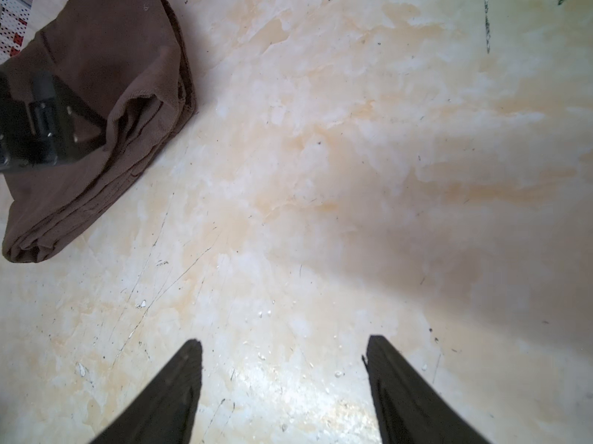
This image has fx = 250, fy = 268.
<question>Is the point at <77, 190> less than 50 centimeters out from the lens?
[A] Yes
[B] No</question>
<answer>A</answer>
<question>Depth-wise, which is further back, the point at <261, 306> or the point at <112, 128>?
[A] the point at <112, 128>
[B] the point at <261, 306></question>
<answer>A</answer>
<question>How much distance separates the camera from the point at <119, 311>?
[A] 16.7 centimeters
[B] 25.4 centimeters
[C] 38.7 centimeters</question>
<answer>B</answer>
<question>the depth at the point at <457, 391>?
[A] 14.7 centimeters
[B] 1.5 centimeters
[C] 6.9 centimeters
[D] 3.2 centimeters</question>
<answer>A</answer>
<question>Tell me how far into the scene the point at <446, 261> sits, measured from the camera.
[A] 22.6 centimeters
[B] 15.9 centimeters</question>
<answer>B</answer>
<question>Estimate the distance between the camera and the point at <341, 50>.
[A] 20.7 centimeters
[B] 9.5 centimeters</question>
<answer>A</answer>
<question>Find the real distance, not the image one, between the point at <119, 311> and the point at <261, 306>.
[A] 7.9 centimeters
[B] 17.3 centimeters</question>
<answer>B</answer>
